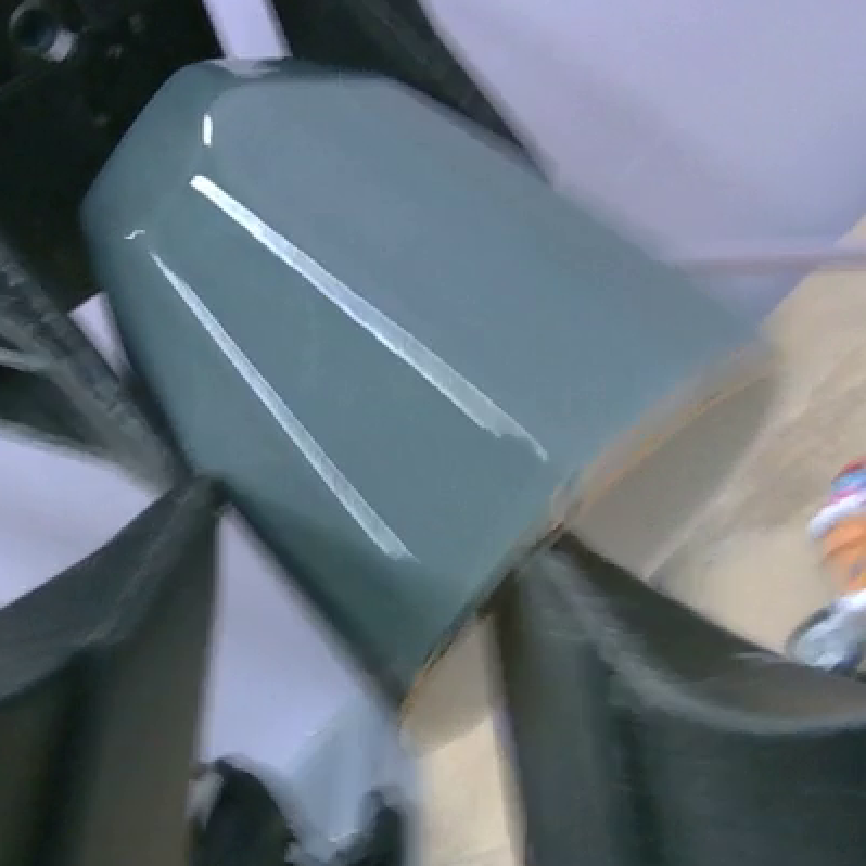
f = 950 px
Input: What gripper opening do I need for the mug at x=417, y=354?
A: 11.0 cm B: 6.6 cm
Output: B
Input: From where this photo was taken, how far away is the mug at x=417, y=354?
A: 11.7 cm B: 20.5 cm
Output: A
